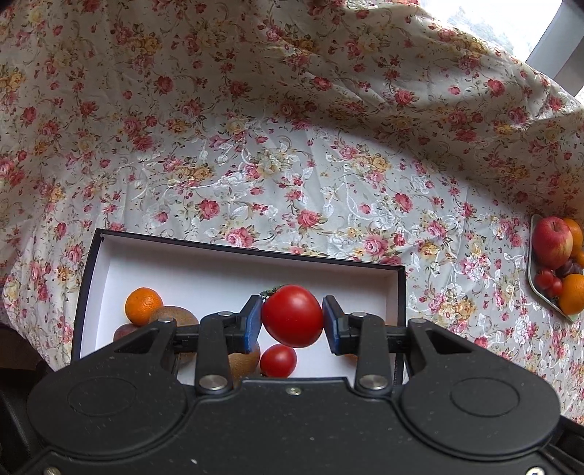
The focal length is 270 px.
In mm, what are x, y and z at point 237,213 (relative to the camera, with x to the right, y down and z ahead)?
(-63, -27, 291)

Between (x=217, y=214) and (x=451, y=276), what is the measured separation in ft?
0.912

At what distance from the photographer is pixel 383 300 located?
26.5 centimetres

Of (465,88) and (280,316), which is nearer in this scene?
(280,316)

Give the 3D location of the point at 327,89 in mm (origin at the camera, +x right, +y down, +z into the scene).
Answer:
(41, -187, 305)

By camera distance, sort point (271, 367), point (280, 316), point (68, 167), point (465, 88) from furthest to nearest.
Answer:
point (68, 167) → point (465, 88) → point (271, 367) → point (280, 316)

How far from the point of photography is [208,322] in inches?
3.65

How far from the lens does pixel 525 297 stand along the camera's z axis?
27.8cm

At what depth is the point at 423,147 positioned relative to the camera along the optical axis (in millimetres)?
345

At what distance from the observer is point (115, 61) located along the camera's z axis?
0.237 m

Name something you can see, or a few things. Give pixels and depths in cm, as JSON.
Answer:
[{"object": "smaller tomato", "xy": [278, 360], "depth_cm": 21.4}, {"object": "box", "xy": [237, 270], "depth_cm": 26.5}]

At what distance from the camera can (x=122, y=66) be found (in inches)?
9.66

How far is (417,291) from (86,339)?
0.360 m

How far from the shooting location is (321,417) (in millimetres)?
49

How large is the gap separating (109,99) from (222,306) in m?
0.308

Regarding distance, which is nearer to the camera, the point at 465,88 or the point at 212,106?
the point at 465,88

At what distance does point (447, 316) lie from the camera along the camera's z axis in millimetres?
264

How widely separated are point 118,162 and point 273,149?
21.8 cm
